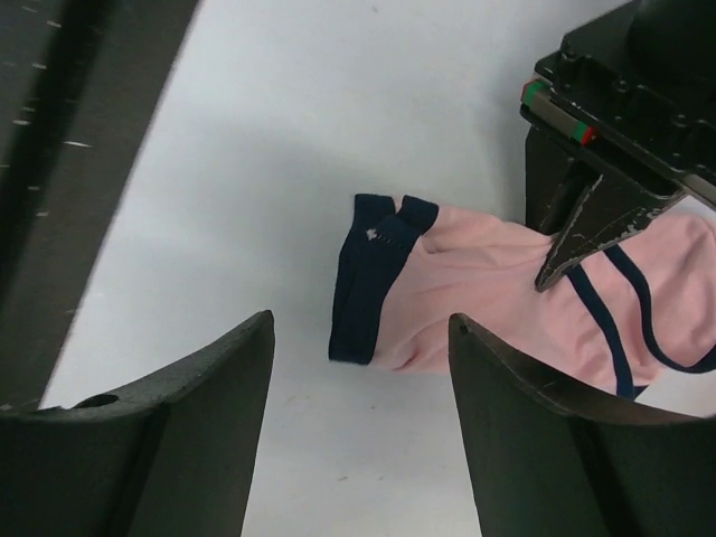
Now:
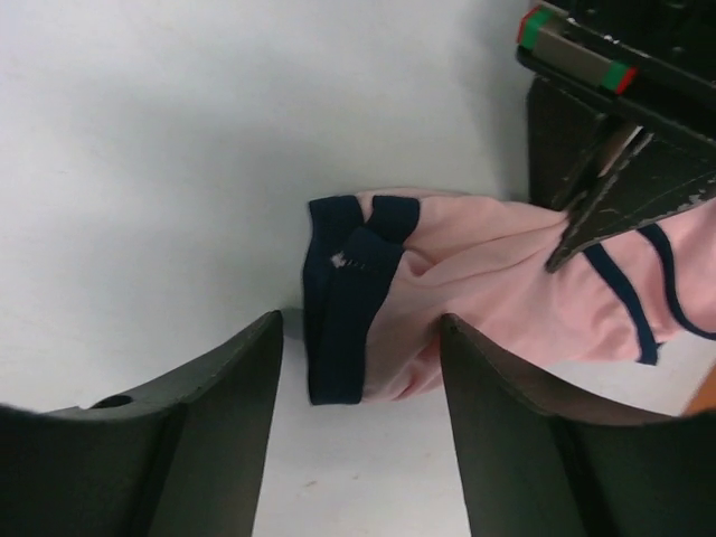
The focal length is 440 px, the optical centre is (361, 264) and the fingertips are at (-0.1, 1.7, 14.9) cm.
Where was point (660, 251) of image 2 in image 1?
[639, 292]
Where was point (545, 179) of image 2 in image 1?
[535, 208]
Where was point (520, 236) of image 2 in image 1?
[513, 247]
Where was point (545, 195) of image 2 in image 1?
[535, 220]
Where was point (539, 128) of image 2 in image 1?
[532, 165]
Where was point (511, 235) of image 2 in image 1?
[506, 245]
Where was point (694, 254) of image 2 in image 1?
[669, 298]
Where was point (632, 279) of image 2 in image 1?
[614, 314]
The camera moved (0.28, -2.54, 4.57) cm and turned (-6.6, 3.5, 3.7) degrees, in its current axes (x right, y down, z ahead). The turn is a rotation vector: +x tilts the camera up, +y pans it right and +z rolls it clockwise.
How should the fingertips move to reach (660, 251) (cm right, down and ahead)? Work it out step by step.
Same point in image 1: (639, 292)
Lens distortion: small
Without the rotation = (639, 292) rotated by (6.6, -3.5, -3.7) degrees = (603, 225)
Disparity in x = 603 - 660 = -57 px
Pixels from centre = 603 - 361 = 242 px
Depth = (focal length * move right - pixels from centre * move ahead) / disparity = (440 * 0.28 - 242 * 4.57) / (-57) = (123.2 - 1105.94) / (-57) = -982.74 / (-57) = 17.2 cm
Right of the camera: about 11.9 cm
Down from the camera: about -0.5 cm
From the fingertips = (right, down, depth) - fingertips = (11.9, -0.5, 17.2) - (-0.1, 1.7, 14.9) = (12.0, -2.2, 2.3) cm
Would the fingertips close on that exact spot? no
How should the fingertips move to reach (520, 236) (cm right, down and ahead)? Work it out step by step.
Same point in image 1: (513, 247)
Lens distortion: small
Without the rotation = (513, 247) rotated by (6.6, -3.5, -3.7) degrees = (482, 188)
Disparity in y = 188 - 236 = -48 px
Pixels from centre = 188 - 264 = -76 px
Depth = (focal length * move down - pixels from centre * move ahead) / disparity = (440 * (-2.54) - (-76) * 4.57) / (-48) = (-1117.6 - (-347.32)) / (-48) = -770.28 / (-48) = 16.0 cm
Right of the camera = (x - centre x) * depth / focal length = (520 - 361) * 16.0 / 440 = 5.8 cm
Down from the camera = (y - centre y) * depth / focal length = (236 - 264) * 16.0 / 440 = -1.0 cm
From the fingertips = (right, down, depth) - fingertips = (5.8, -1.0, 16.0) - (-0.1, 1.7, 14.9) = (5.9, -2.7, 1.1) cm
Would the fingertips close on that exact spot? no
